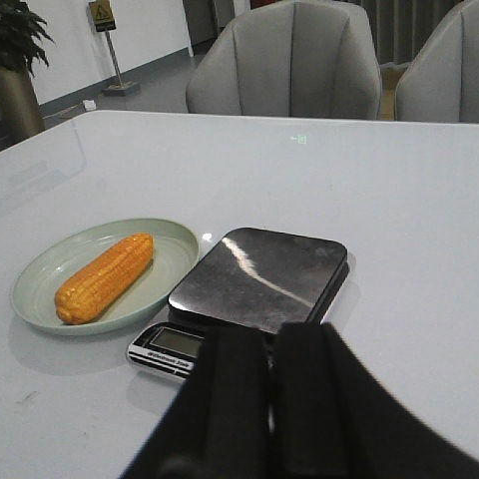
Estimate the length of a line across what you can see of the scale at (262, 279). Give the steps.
True size ≈ 22.4 cm
Opposite edges: (126, 357), (338, 242)
Size in pixels = sqrt((338 - 126)^2 + (357 - 242)^2) = 241 px
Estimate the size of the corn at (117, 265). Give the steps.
True size ≈ 12.9 cm
Opposite edges: (61, 318), (150, 235)
Size in pixels = sqrt((150 - 61)^2 + (318 - 235)^2) = 122 px
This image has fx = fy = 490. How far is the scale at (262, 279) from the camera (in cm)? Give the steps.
Distance from the camera = focal length * true size / size in pixels = 490 * 22.4 / 241 = 45.5 cm
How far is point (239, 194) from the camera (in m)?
0.696
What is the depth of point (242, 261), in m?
0.481
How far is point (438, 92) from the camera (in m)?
1.047
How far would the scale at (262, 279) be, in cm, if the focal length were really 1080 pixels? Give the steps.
Distance from the camera = focal length * true size / size in pixels = 1080 * 22.4 / 241 = 100.4 cm
